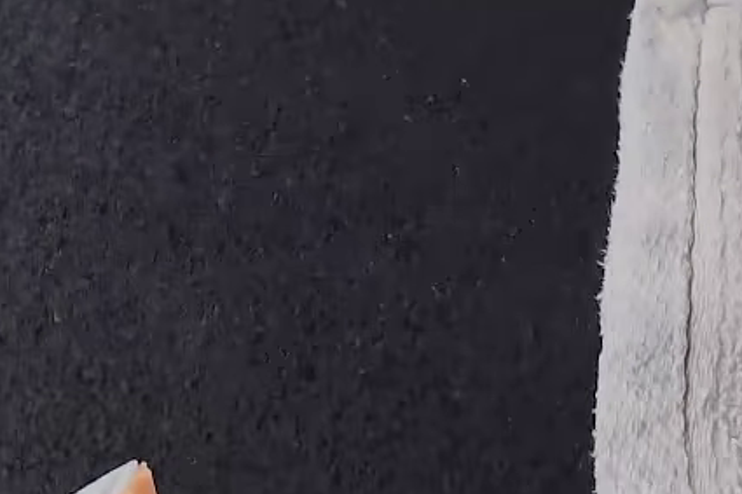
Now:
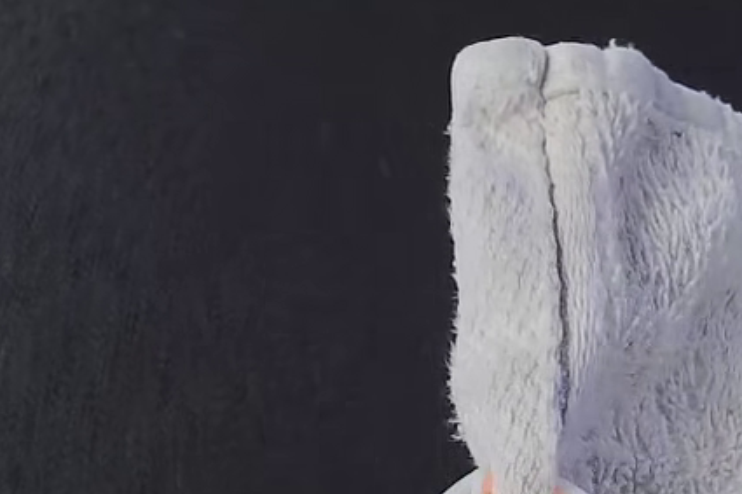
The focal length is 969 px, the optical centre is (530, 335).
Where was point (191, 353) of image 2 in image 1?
[503, 392]
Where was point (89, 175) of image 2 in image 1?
[367, 84]
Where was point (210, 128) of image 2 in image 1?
[560, 53]
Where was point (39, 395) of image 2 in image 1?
[253, 405]
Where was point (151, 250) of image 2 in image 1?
[455, 219]
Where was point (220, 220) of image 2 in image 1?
[568, 197]
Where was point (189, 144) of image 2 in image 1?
[527, 69]
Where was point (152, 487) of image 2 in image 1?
out of view
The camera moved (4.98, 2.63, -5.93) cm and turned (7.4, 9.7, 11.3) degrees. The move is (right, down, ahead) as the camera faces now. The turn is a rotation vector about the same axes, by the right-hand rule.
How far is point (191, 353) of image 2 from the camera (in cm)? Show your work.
Match in image 1: (503, 392)
Lens distortion: too large to triangulate
Depth ≈ 20.1 cm
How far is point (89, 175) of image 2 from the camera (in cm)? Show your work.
Match in image 1: (367, 84)
Lens distortion: too large to triangulate
Depth ≈ 21.7 cm
